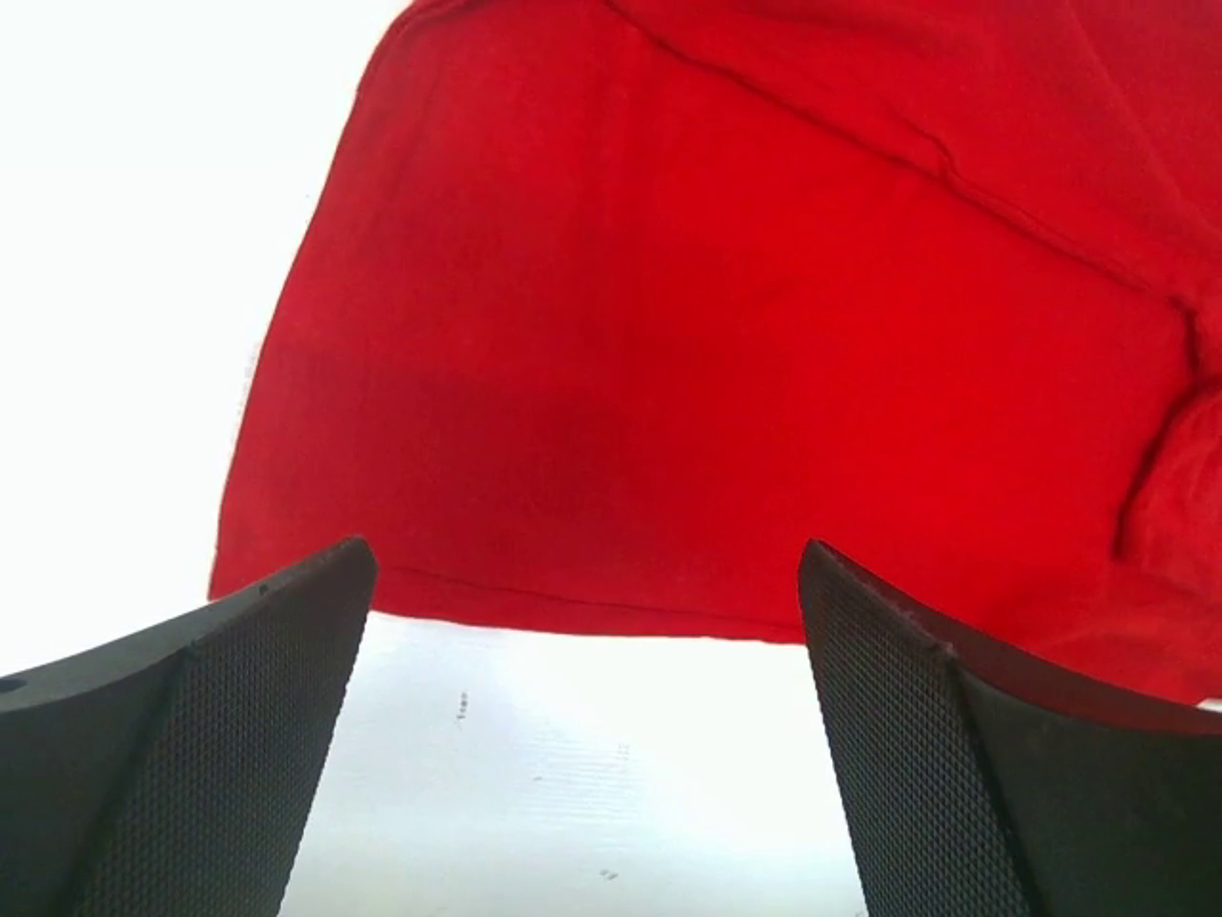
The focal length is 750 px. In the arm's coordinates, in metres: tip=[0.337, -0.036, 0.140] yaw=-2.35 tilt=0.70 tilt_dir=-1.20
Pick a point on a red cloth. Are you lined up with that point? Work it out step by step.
Red cloth: at (673, 291)
Spot straight below the gripper: (480, 427)
Gap right in the image ≈ 0.071 m
Gap up in the image ≈ 0.046 m
Image right, in the arm's axes = (cos(yaw), sin(yaw)) = (cos(-2.35), sin(-2.35)) = (-0.703, -0.711)
Image up, in the arm's axes = (-sin(yaw), cos(yaw)) = (0.711, -0.703)
Move = gap right × image right + gap up × image up = 0.071 × (-0.703, -0.711) + 0.046 × (0.711, -0.703) = (-0.017, -0.083) m
New position = tip + move = (0.337, -0.036) + (-0.017, -0.083) = (0.320, -0.119) m
Length of the move = √((-0.017)² + (-0.083)²) = 0.085 m
Lined up (within 0.02 m)? 0.085 ≥ 0.02, so no
